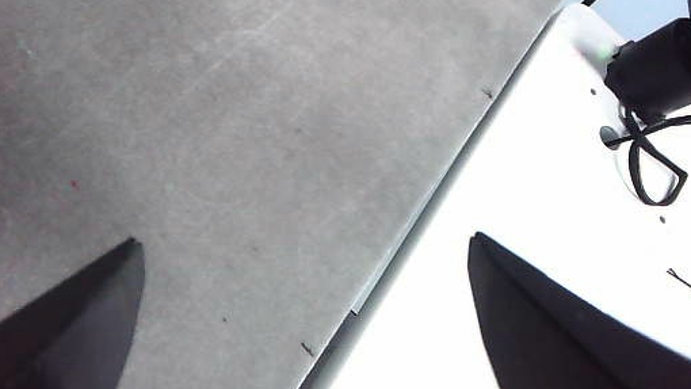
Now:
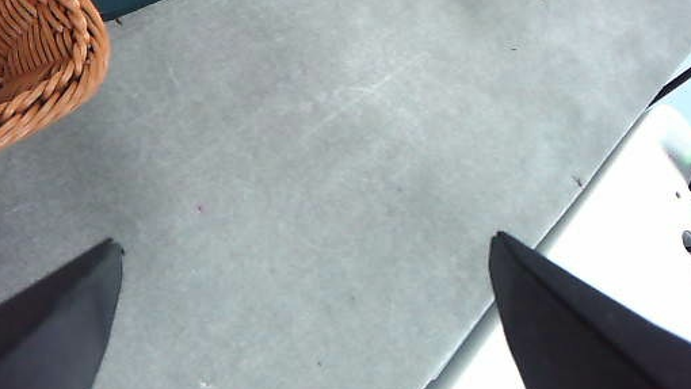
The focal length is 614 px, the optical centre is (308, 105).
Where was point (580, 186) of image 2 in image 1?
[491, 97]
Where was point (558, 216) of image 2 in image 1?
[470, 131]
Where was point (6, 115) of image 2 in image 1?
out of view
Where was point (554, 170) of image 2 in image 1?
[463, 86]
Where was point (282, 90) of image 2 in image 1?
[156, 45]
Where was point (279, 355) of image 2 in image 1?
[180, 319]
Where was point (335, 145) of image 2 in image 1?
[222, 95]
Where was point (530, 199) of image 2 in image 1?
[439, 120]
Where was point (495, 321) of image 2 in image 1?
[410, 247]
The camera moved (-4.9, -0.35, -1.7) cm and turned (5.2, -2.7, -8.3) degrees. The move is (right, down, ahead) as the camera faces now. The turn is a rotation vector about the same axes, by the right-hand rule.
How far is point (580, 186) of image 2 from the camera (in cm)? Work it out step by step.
Match in image 1: (491, 97)
Lens distortion: small
Corrected for the turn = (491, 97) rotated by (-5.2, 2.7, 8.3) degrees = (519, 182)
Disparity in x = 519 - 580 = -61 px
Pixels from centre = 519 - 308 = 211 px
Depth = (focal length · move right - pixels from centre · move ahead) / disparity = (614 · (-4.9) - 211 · (-1.7)) / (-61) = (-3008.6 - (-358.7)) / (-61) = -2649.9 / (-61) = 43.4 cm
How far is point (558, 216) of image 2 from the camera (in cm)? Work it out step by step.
Match in image 1: (470, 131)
Lens distortion: small
Corrected for the turn = (470, 131) rotated by (-5.2, 2.7, 8.3) degrees = (493, 214)
Disparity in x = 493 - 558 = -65 px
Pixels from centre = 493 - 308 = 185 px
Depth = (focal length · move right - pixels from centre · move ahead) / disparity = (614 · (-4.9) - 185 · (-1.7)) / (-65) = (-3008.6 - (-314.5)) / (-65) = -2694.1 / (-65) = 41.4 cm
